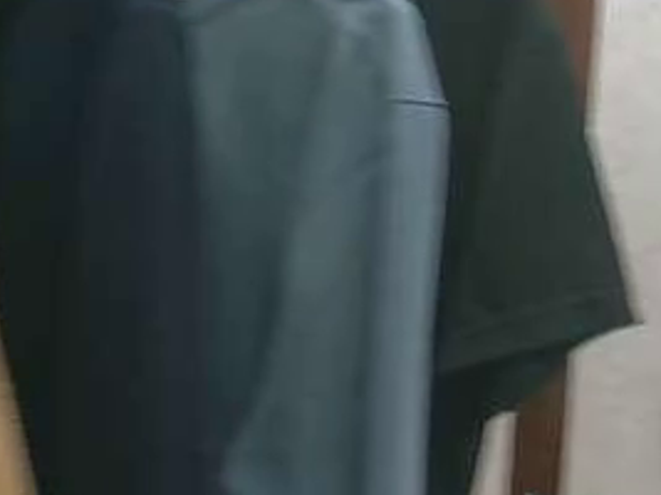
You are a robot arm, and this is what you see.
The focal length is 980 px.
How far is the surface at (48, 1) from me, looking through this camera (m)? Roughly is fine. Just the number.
0.49
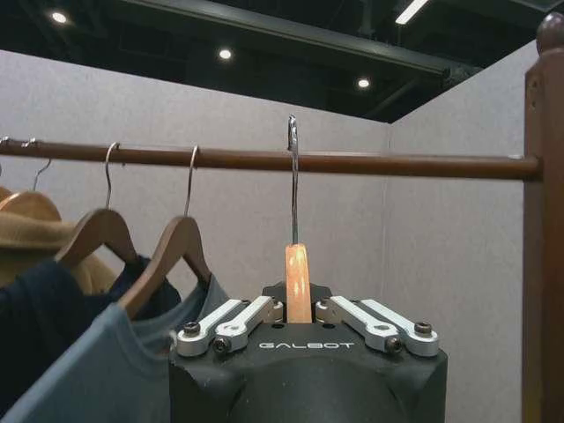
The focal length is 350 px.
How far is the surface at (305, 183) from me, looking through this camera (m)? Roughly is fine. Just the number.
2.16
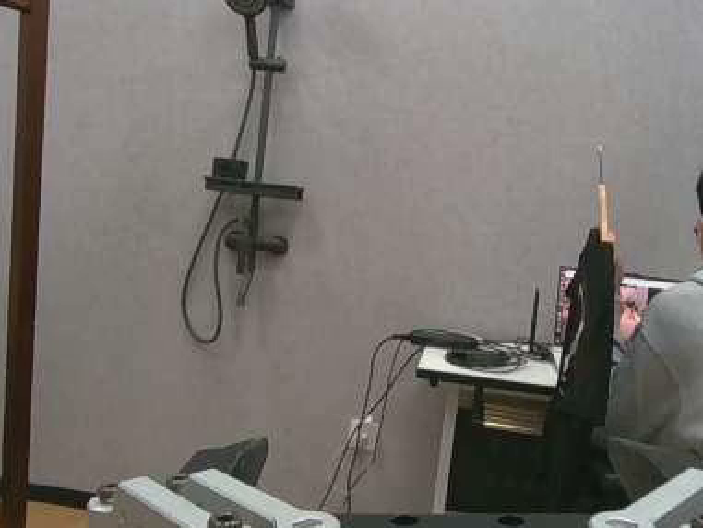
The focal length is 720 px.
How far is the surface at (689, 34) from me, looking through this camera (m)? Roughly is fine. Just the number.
2.02
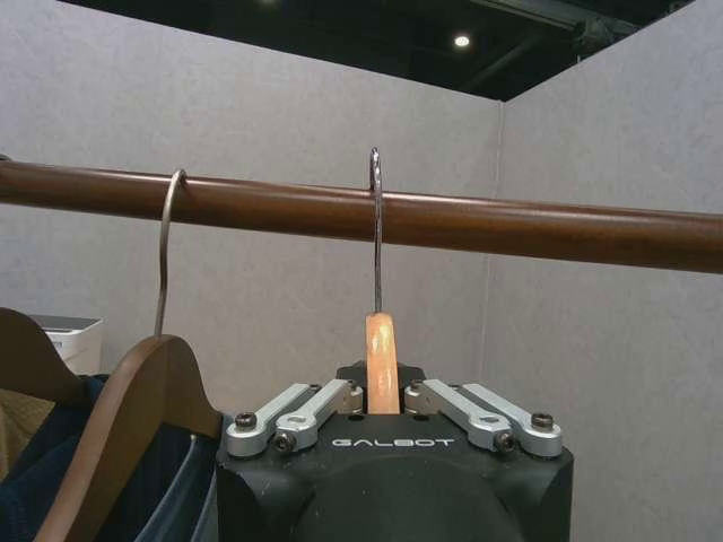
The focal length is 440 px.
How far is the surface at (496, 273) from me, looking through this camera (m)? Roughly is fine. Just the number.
2.03
